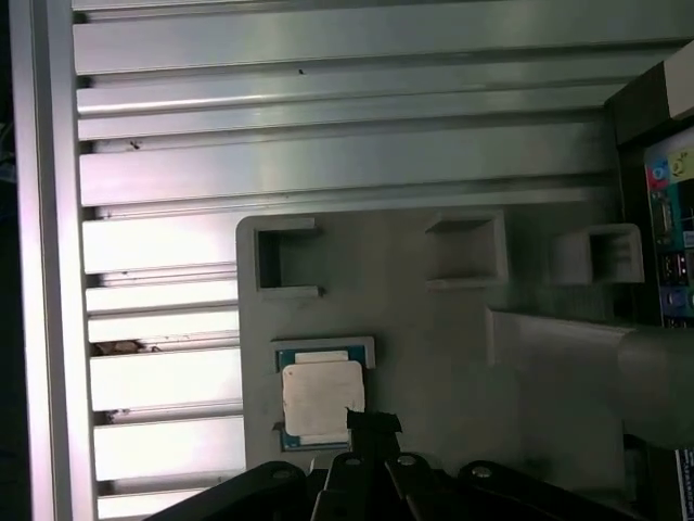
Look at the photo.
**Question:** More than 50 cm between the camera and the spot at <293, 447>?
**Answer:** Nope

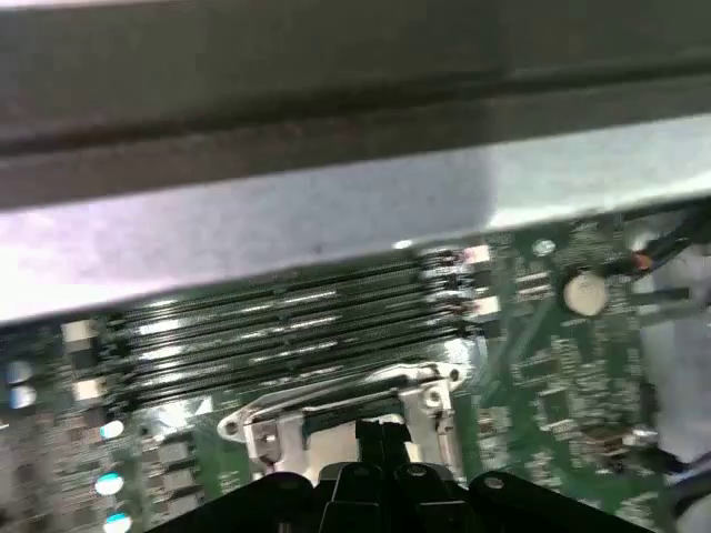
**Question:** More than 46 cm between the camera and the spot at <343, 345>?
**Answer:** Nope

